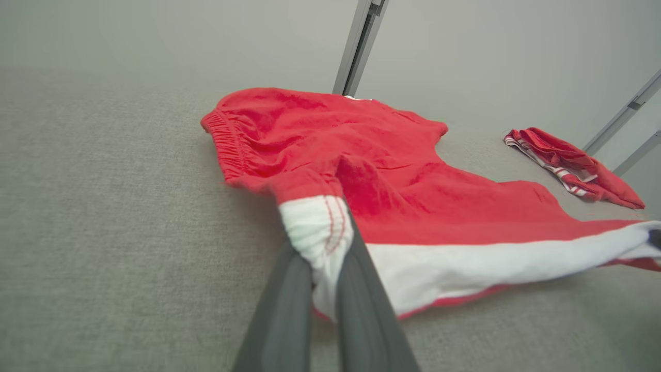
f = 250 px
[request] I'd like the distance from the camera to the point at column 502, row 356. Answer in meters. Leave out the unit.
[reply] 0.148
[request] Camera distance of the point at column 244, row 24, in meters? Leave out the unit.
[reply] 0.542
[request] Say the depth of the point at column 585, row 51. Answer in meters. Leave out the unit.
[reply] 0.736
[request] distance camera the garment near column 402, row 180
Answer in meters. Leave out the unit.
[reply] 0.233
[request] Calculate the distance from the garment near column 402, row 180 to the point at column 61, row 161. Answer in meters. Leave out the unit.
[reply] 0.268
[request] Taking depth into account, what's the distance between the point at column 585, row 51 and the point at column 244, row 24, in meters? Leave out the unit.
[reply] 0.986
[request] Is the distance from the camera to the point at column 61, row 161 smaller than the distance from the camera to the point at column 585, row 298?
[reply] yes
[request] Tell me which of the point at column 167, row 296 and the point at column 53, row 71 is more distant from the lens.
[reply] point at column 53, row 71
